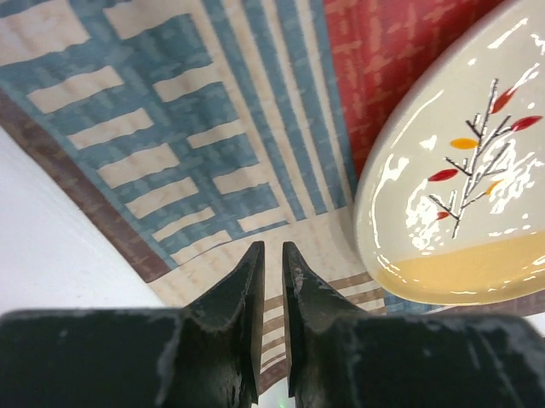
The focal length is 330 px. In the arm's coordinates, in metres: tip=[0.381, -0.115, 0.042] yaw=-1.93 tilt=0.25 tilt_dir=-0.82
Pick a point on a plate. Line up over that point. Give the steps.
Plate: pixel (449, 220)
Where the gripper would land: (266, 205)
Error right in the image ≈ 0.103 m
Error up in the image ≈ -0.016 m
Image right, in the arm's axes = (cos(yaw), sin(yaw)) = (cos(-1.93), sin(-1.93)) = (-0.352, -0.936)
Image up, in the arm's axes = (-sin(yaw), cos(yaw)) = (0.936, -0.352)
Move = error right × image right + error up × image up = 0.103 × (-0.352, -0.936) + (-0.016) × (0.936, -0.352) = (-0.051, -0.091) m
Target = tip + move = (0.381, -0.115) + (-0.051, -0.091) = (0.330, -0.206) m
Length of the move = √((-0.051)² + (-0.091)²) = 0.104 m
Lined up already (within 0.02 m)? 0.104 ≥ 0.02, so no
